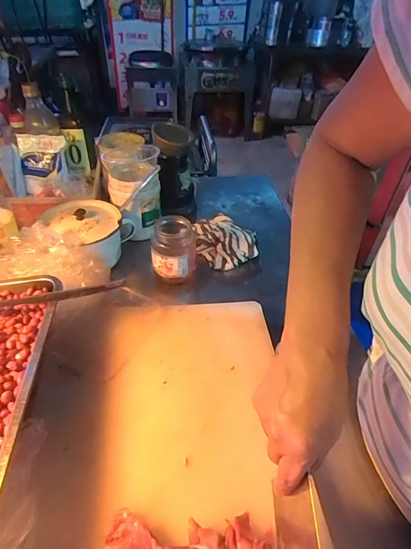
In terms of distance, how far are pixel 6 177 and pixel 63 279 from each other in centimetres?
34.1

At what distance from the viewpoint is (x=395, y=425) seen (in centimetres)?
36.2

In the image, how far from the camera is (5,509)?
1.133ft

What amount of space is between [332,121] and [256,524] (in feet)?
1.37

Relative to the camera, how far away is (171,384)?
51.9cm

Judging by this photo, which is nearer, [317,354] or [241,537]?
[317,354]

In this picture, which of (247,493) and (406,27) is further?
(247,493)

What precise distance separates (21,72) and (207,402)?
93.9cm

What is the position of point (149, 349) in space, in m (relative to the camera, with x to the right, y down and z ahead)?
(-0.085, 0.114, 0.560)

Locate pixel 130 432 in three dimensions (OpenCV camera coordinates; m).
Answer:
(-0.095, 0.199, 0.465)

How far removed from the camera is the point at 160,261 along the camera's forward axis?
673mm

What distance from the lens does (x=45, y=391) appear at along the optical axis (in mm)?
497

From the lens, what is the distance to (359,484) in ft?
1.50

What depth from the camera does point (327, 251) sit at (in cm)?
35.1

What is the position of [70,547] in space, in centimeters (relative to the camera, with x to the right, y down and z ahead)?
(-13.4, 27.0, 36.4)

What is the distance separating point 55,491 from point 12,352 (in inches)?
6.82

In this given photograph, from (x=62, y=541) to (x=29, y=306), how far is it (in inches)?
11.72

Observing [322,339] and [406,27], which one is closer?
[406,27]

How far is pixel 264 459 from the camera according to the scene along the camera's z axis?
448 millimetres

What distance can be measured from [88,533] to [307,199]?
405mm

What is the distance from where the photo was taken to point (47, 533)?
1.200ft

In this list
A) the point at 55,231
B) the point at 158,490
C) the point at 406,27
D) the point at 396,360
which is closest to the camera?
the point at 406,27

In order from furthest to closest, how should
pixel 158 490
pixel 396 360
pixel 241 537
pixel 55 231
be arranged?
pixel 55 231 → pixel 158 490 → pixel 241 537 → pixel 396 360
